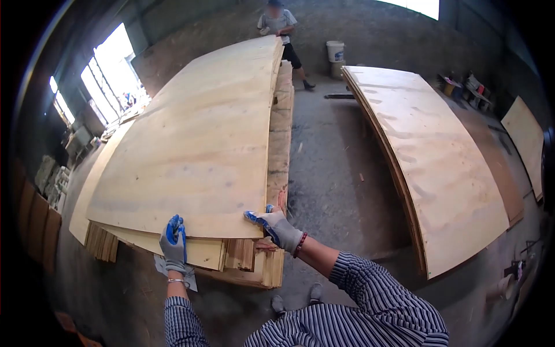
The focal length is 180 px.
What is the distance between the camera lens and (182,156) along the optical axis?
62.4 cm

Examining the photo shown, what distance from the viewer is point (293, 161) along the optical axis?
183.2 centimetres

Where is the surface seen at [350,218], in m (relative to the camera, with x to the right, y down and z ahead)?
(0.563, 0.408, 1.423)

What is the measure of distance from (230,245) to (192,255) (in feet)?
0.440

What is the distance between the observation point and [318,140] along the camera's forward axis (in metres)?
1.990

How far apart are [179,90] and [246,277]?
1319 millimetres

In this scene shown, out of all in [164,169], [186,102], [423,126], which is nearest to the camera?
[164,169]

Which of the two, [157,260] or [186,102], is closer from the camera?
[157,260]

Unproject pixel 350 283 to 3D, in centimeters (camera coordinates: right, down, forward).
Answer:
(14.3, 24.9, 31.6)

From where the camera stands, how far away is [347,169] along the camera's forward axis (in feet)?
5.521

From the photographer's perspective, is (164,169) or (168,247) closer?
(168,247)

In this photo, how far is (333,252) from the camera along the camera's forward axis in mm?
359

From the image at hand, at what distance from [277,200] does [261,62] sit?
94.5 centimetres

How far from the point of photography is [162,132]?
2.537 feet

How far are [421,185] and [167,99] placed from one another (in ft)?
6.386

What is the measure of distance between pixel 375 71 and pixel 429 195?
176.0 cm

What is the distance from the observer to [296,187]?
165.6 centimetres

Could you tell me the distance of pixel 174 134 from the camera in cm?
72.8

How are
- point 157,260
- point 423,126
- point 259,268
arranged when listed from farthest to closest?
point 423,126
point 259,268
point 157,260

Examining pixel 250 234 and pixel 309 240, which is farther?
pixel 250 234

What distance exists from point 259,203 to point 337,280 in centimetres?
27.8

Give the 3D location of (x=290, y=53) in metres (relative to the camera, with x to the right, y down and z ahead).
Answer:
(0.086, -1.772, 2.239)

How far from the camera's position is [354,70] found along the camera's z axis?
190.4 cm
